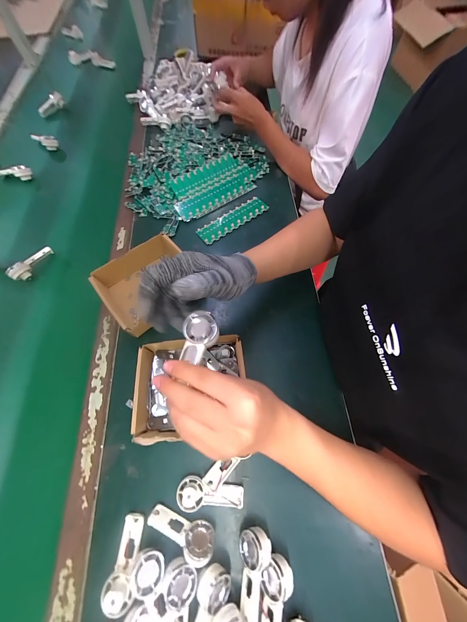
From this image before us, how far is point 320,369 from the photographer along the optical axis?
376 mm

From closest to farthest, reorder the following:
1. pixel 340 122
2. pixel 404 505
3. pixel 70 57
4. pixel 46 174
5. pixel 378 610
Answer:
pixel 404 505 < pixel 378 610 < pixel 340 122 < pixel 46 174 < pixel 70 57

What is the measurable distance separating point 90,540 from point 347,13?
1002 mm

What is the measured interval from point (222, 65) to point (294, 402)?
2.690 feet

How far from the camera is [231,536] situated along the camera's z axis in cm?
31.1

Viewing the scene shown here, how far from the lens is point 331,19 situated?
45.3 centimetres

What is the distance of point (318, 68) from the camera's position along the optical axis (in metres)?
0.511

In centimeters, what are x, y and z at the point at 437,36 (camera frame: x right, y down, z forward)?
(140.4, -189.6, 153.5)

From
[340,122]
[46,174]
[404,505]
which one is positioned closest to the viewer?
[404,505]

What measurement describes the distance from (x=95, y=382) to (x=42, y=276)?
0.285 meters

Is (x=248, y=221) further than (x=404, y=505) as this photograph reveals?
Yes

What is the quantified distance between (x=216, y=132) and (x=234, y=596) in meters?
0.946

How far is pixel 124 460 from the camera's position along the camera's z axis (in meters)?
0.347

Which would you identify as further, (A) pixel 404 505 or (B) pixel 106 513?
(B) pixel 106 513

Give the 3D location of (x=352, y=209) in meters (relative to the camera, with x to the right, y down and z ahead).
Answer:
(0.169, -0.144, 0.314)

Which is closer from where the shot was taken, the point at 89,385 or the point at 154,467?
the point at 154,467

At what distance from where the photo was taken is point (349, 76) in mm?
441

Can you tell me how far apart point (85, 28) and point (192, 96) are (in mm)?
1052

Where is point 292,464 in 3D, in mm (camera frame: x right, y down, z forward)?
(69, 179, 259)

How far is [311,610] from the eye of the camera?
279 mm

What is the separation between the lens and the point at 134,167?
574 millimetres

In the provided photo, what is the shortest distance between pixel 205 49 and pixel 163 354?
95.9cm

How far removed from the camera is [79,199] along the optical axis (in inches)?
27.55
